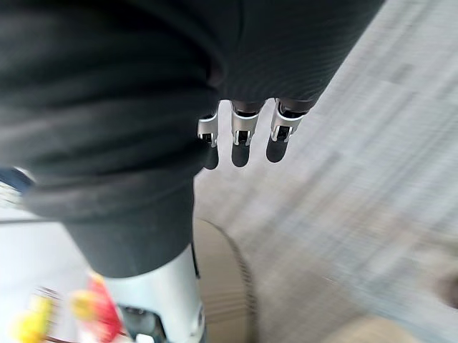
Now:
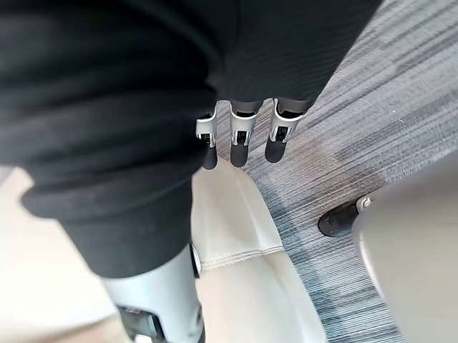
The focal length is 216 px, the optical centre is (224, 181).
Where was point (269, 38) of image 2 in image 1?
on the gripper
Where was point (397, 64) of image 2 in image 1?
out of view
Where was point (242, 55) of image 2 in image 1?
on the gripper
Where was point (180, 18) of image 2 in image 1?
on the gripper
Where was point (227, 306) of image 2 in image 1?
out of view
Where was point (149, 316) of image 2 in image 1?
on the gripper
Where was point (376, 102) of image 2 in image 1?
out of view
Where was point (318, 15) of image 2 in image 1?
on the gripper
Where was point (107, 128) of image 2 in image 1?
on the gripper
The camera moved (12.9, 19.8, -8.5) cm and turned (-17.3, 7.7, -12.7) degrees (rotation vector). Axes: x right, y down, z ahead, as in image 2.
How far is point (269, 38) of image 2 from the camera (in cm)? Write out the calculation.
Match in image 1: it moves with the camera, so can't triangulate
Estimated depth ≈ 6.0 cm
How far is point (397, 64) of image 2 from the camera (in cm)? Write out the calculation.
Match in image 1: out of view, so can't triangulate
Estimated depth ≈ 50.1 cm
